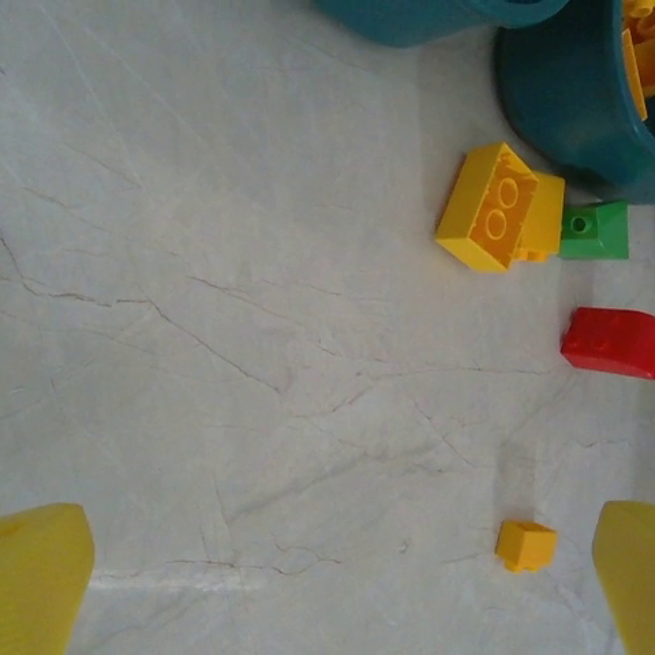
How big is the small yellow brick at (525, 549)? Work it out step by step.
Actual size: about 2.5 cm
Edge pixels: (523, 570), (528, 521)
Size in the image = sqrt((528 - 523)^2 + (570 - 521)^2) = 49 px
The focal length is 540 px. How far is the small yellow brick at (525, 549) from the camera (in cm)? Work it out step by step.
Depth = focal length * actual size / size in the image = 540 * 2.5 / 49 = 27.6 cm
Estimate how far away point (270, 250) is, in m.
0.197
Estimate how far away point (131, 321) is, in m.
0.171
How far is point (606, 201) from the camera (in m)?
0.298
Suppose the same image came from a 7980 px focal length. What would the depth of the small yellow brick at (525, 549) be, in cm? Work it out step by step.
Depth = focal length * actual size / size in the image = 7980 * 2.5 / 49 = 407.1 cm
